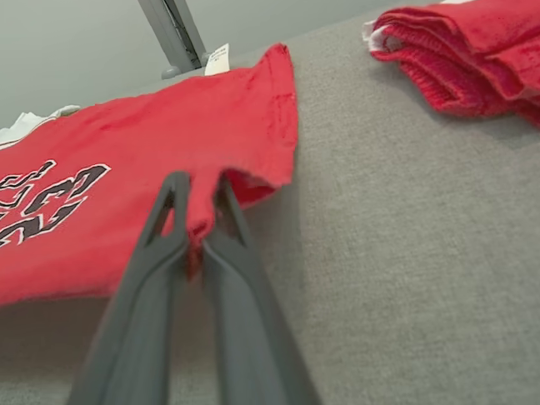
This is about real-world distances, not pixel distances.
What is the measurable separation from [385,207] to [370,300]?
5.2 centimetres

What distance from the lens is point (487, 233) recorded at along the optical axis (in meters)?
0.202

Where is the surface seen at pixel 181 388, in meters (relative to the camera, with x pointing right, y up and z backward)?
(-0.040, -0.084, -0.188)

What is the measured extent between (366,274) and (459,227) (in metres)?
0.049

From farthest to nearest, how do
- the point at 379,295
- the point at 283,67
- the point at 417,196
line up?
the point at 283,67 > the point at 417,196 > the point at 379,295

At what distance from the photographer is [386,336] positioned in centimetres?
18.4

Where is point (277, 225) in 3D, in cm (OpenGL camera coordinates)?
(0.4, -1.2, -23.2)

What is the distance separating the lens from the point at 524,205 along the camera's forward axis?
207 mm

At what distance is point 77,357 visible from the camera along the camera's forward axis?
209 millimetres

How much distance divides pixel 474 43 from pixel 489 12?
0.70 inches

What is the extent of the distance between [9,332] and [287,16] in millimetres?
610

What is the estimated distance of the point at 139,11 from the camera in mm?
628

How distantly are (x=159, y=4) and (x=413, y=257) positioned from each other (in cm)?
60.7

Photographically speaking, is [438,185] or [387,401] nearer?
[387,401]

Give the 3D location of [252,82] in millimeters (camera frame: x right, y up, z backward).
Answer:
(-15, 100, -336)

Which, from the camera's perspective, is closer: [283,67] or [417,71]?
[417,71]

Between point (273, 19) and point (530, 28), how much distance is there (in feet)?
1.718

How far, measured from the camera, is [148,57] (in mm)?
684

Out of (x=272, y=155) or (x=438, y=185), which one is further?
(x=272, y=155)

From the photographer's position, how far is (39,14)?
0.604 metres

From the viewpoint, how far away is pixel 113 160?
0.301 meters

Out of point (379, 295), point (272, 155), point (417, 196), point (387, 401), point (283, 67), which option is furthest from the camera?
point (283, 67)

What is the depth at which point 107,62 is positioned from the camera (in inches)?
26.72
